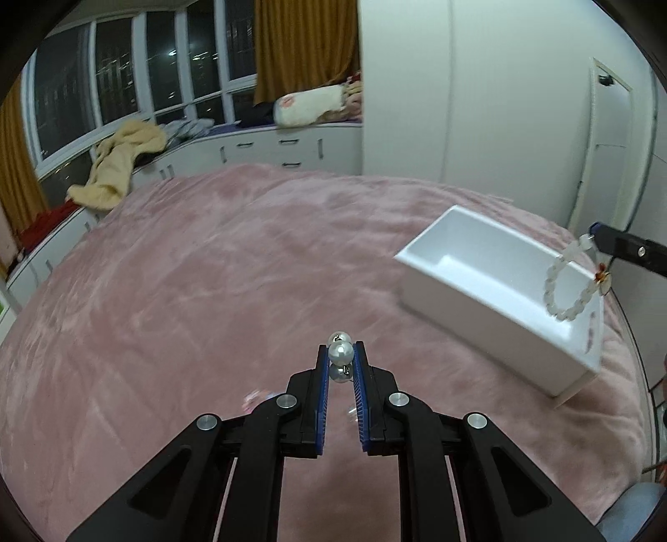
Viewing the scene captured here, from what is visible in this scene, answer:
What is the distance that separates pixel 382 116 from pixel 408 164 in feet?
0.841

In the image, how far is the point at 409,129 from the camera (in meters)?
0.951

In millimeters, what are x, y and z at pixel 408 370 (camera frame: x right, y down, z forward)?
(87, 99, 287)

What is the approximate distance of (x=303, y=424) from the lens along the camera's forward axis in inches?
2.83

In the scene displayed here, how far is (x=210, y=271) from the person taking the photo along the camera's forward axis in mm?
405

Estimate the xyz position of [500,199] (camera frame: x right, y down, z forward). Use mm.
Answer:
(891, -476, 1118)

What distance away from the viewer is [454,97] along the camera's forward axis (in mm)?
847

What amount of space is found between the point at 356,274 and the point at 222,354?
23.5 centimetres

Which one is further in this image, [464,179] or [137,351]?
[464,179]

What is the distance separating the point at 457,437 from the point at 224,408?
27.1 centimetres

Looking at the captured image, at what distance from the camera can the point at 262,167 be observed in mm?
714

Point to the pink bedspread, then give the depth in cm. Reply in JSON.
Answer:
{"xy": [209, 271], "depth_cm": 40.5}

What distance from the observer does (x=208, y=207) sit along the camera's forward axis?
1.764 feet

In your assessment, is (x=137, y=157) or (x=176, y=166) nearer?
(x=137, y=157)

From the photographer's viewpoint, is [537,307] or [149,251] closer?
[537,307]

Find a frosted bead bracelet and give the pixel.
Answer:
(569, 288)

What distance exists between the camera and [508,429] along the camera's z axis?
209 mm

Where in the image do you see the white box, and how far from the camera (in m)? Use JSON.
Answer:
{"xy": [492, 267], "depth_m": 0.378}

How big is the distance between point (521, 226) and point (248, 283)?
23.53 inches

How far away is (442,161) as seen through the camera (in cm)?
100.8
